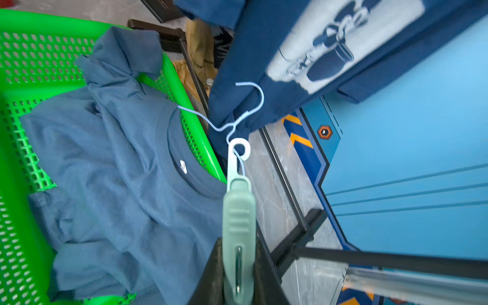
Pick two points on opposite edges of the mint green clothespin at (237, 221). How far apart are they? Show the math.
True span ≈ 1.4 cm
Endpoints: (223, 221), (256, 221)
Apparent span = 256 - 223 = 33 px
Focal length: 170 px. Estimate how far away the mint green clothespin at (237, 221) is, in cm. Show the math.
Depth = focal length * true span / apparent span = 170 * 1.4 / 33 = 7.2 cm
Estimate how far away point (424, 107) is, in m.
0.39
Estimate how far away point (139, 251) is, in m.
0.20
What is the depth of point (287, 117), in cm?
62.8
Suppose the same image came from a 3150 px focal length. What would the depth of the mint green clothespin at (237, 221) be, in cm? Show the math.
Depth = focal length * true span / apparent span = 3150 * 1.4 / 33 = 133.6 cm
